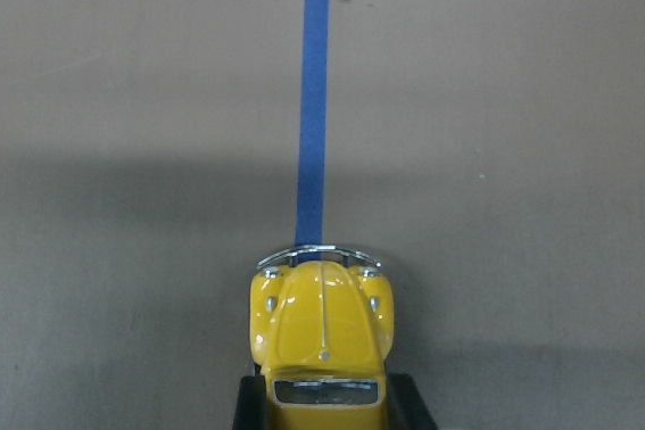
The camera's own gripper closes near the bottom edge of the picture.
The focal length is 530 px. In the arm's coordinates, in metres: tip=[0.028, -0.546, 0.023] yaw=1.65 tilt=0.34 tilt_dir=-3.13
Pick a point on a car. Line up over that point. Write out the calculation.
Car: pixel (322, 306)
Spot straight below the gripper: (325, 411)
Offset right in the picture ~ -0.001 m
Offset up in the picture ~ 0.031 m
Picture right, in the arm's axes = (cos(yaw), sin(yaw)) = (cos(1.65), sin(1.65)) = (-0.079, 0.997)
Picture up, in the arm's axes = (-sin(yaw), cos(yaw)) = (-0.997, -0.079)
Move = offset right * picture right + offset up * picture up = -0.001 * (-0.079, 0.997) + 0.031 * (-0.997, -0.079) = (-0.031, -0.003) m
New position = tip + move = (0.028, -0.546) + (-0.031, -0.003) = (-0.003, -0.549) m
Length of the move = sqrt((-0.031)**2 + (-0.003)**2) = 0.031 m
Lined up before the move (within 0.02 m)? 0.031 >= 0.02, so no
